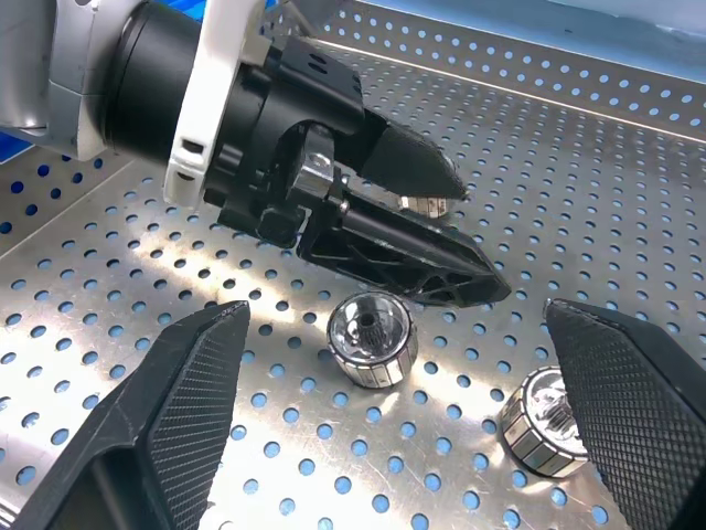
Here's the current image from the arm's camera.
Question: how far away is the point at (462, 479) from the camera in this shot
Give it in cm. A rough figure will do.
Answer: About 21 centimetres

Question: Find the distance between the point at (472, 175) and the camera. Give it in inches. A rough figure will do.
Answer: About 14 inches

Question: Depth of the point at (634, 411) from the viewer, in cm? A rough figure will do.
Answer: About 7 centimetres

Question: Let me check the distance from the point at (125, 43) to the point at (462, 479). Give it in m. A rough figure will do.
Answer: About 0.22 metres

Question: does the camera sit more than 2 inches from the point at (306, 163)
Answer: Yes

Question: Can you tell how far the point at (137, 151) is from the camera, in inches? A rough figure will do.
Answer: About 5 inches

